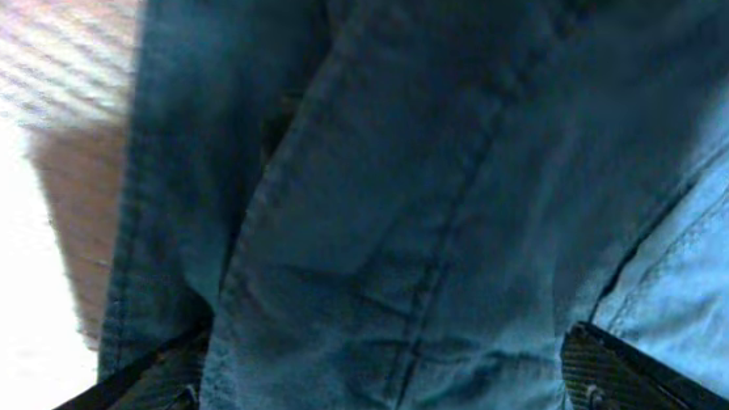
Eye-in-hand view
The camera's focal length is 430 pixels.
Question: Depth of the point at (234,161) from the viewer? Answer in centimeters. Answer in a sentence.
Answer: That's 8.6 cm.

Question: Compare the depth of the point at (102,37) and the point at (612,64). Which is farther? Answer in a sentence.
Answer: The point at (612,64) is the more distant one.

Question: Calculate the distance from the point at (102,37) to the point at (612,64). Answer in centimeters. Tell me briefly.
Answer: 10.7 cm

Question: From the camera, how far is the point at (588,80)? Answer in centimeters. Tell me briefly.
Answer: Depth: 9.8 cm.

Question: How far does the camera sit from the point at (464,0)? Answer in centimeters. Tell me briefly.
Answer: 8.3 cm.

